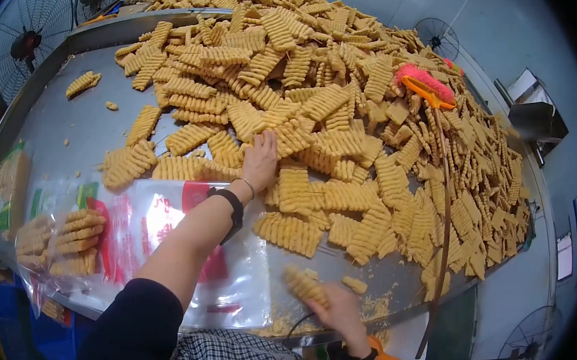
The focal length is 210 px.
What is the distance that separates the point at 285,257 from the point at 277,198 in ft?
0.476

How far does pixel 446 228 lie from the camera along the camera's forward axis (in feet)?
1.730

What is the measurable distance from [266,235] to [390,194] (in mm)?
381

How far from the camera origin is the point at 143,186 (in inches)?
17.17

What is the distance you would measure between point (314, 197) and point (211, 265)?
0.988ft

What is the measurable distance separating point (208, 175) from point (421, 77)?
0.793 metres

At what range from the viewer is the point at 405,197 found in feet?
1.990

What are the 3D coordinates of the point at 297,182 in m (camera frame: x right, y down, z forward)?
(0.024, 0.007, 0.544)

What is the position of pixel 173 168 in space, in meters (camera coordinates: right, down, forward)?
(-0.288, -0.029, 0.484)

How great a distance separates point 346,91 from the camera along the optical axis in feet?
2.140

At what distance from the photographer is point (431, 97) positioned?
648 mm

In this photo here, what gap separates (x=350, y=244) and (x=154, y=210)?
1.585 ft

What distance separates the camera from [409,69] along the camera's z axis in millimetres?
633

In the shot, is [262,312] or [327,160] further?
[327,160]

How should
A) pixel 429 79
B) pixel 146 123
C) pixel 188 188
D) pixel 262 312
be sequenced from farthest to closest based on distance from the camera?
pixel 429 79, pixel 146 123, pixel 188 188, pixel 262 312

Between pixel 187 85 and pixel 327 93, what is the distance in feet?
1.449

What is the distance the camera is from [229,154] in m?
0.525

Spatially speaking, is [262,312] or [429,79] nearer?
[262,312]

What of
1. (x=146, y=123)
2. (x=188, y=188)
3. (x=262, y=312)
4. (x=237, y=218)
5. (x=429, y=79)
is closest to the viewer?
(x=237, y=218)

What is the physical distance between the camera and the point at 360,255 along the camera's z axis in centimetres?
49.2

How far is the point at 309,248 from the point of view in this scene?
49.1 cm

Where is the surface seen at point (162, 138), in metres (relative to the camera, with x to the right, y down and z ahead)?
(-0.359, -0.120, 0.527)

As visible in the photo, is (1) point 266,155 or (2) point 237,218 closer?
(2) point 237,218
